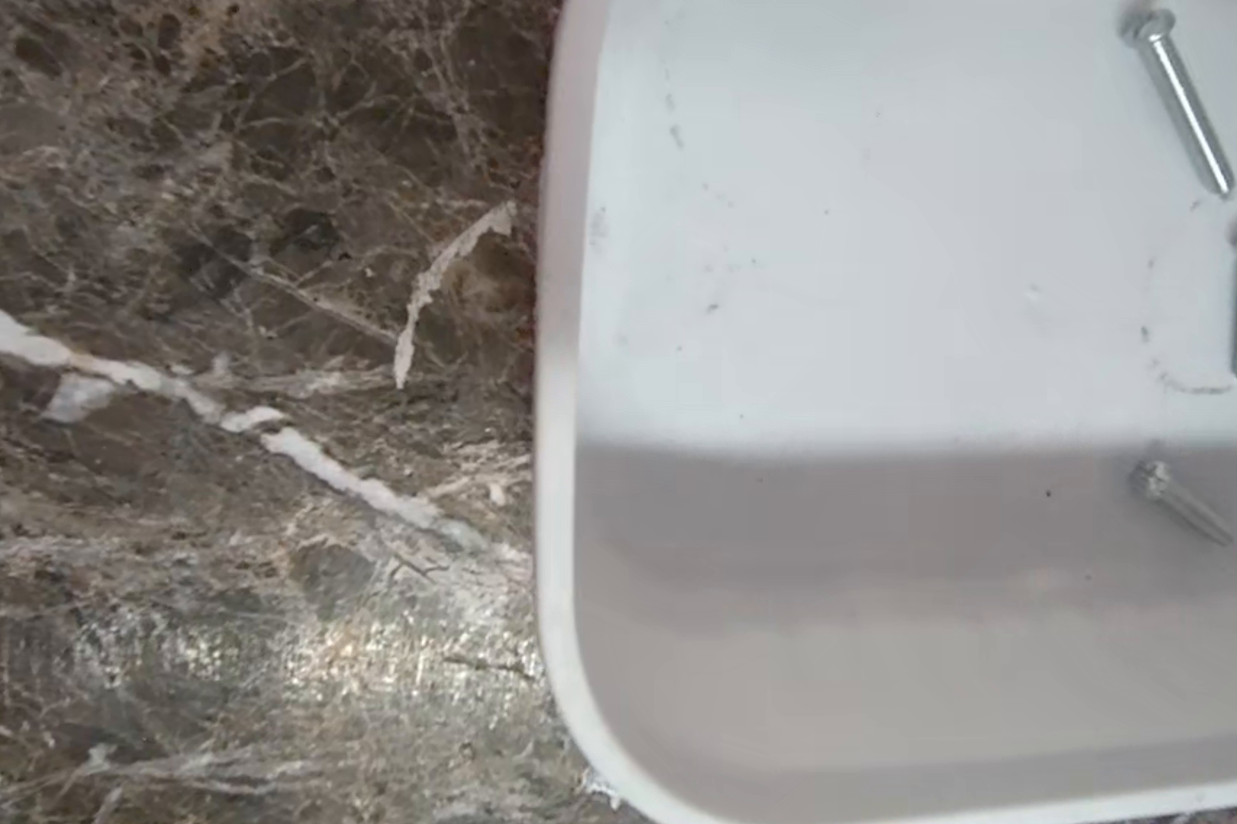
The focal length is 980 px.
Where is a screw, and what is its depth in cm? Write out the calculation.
Position in the image: (1146, 31)
Opposite edges: (1142, 13), (1231, 192)
Apparent span = sqrt((1231 - 1142)^2 + (192 - 13)^2) = 200 px
True span: about 4.3 cm
Distance from the camera = focal length * true span / apparent span = 980 * 4.3 / 200 = 21.1 cm
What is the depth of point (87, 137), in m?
0.173
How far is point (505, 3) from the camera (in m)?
0.181
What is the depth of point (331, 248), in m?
0.185
